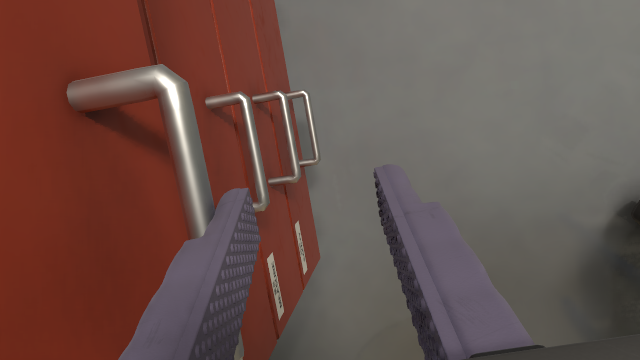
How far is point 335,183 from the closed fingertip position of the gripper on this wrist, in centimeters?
76.2

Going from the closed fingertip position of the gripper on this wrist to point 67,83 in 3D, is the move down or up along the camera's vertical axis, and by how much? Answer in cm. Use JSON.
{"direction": "up", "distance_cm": 4.5}

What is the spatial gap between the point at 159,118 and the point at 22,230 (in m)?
0.10

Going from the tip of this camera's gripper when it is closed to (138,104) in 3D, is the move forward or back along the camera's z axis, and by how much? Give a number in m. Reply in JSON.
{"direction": "forward", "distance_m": 0.023}

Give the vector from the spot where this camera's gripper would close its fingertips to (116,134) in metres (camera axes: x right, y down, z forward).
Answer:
(-0.083, -0.029, 0.002)

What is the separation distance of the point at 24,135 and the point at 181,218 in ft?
0.34

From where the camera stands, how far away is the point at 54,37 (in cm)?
18.1

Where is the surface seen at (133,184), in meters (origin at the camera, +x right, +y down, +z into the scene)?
(-0.080, 0.002, 0.217)

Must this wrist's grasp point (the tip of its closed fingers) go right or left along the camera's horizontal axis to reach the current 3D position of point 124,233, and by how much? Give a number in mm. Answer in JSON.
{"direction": "left", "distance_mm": 78}

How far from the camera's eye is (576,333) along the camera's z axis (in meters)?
0.94

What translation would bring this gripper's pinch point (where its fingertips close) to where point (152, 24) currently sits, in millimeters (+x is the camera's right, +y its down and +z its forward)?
(-135, -137, 207)

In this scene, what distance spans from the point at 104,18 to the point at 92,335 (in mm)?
128

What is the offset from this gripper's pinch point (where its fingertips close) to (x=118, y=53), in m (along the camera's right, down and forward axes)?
(-0.086, -0.065, 0.012)

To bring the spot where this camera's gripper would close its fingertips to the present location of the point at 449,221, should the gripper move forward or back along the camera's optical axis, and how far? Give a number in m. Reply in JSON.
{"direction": "back", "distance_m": 0.064}

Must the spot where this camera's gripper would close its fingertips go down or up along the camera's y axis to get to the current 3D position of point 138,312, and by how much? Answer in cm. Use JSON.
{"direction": "down", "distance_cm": 4.4}

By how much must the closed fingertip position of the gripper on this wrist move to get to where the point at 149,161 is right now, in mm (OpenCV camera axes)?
(-77, -18, 25)

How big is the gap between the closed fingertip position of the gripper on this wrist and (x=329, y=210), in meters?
0.77

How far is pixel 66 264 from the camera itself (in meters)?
0.17

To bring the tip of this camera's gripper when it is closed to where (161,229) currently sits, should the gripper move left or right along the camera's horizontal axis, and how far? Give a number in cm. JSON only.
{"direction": "left", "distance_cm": 7.2}

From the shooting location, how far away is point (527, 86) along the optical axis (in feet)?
2.89
